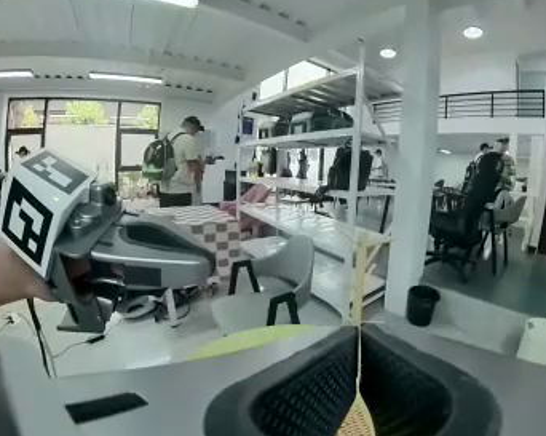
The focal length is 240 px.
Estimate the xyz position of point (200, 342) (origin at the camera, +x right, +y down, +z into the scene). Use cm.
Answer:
(-55.9, 87.7, 172.2)

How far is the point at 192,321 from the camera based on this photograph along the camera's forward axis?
6.444 feet

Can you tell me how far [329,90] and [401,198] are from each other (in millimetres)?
1097

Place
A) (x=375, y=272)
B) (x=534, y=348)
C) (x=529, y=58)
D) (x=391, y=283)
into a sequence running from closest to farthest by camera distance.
1. (x=534, y=348)
2. (x=391, y=283)
3. (x=375, y=272)
4. (x=529, y=58)

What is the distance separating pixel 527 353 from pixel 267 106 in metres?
3.12

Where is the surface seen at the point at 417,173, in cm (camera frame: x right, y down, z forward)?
(101.3, -32.5, 148.8)

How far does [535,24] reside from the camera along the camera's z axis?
2.44 meters

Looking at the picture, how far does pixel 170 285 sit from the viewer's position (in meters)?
0.22

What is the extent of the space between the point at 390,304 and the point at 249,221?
247.7 centimetres

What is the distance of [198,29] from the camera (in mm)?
2826

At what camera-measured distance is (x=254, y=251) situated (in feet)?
10.55

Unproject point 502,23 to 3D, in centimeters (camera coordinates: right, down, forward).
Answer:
(535.6, -521.0, 316.7)

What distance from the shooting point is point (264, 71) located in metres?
3.62

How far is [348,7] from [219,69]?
2711 mm

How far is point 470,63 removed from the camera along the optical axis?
4.63 m

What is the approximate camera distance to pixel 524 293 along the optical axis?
3.906ft

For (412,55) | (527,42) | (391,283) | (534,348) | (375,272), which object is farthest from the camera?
(527,42)

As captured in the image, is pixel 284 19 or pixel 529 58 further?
pixel 529 58

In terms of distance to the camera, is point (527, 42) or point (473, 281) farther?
point (527, 42)

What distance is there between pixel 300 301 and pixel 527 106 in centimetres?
760.8

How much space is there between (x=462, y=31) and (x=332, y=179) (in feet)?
21.81

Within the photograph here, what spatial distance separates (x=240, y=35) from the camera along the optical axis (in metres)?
2.94

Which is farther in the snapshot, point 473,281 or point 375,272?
point 375,272
